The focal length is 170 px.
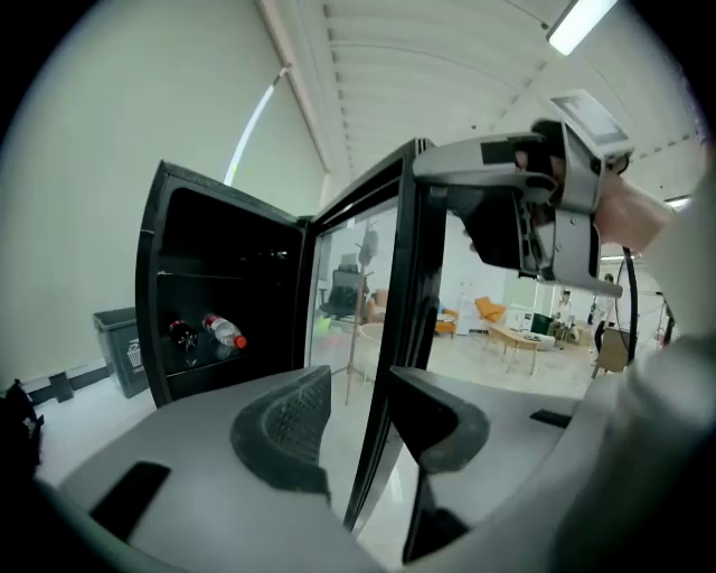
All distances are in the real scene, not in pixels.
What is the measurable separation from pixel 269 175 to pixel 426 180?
151.9 cm

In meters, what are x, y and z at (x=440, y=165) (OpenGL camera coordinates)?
(0.057, 0.085, -0.100)

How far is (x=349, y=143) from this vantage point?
84.08 inches

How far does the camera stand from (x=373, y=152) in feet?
7.499

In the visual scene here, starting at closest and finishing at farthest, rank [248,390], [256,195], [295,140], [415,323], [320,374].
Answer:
[248,390]
[320,374]
[415,323]
[256,195]
[295,140]

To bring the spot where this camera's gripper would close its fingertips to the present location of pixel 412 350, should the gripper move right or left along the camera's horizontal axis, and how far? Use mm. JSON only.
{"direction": "right", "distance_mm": 34}

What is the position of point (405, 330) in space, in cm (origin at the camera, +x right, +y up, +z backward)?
(3.5, -3.7, -12.7)

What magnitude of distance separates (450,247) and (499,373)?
2.673m

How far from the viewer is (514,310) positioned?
10.257 ft

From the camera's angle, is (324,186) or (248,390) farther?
(324,186)

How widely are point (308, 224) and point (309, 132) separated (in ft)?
6.518

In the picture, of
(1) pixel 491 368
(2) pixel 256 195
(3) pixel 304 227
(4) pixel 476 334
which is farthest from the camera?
(4) pixel 476 334

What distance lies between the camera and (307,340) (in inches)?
18.06

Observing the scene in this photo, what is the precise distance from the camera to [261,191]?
1104mm

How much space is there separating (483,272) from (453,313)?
1.439 m

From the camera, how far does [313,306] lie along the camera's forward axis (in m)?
0.454

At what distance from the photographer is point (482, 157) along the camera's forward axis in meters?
0.080

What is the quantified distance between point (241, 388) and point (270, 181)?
1.589 m

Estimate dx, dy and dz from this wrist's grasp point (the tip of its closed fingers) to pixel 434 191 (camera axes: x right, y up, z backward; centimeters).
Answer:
(5.6, 13.2, -1.8)

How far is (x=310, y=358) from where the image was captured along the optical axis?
0.463 m

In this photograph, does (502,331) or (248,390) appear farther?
(502,331)

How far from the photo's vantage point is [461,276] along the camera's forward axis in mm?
3475

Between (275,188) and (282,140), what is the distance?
17.68 inches

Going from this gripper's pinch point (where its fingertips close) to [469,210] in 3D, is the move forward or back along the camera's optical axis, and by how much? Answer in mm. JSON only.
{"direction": "forward", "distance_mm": 29}

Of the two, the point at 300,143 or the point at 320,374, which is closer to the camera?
the point at 320,374

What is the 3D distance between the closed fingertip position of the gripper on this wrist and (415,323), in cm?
4.5

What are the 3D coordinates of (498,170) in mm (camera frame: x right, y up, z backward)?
(86, 71, -76)
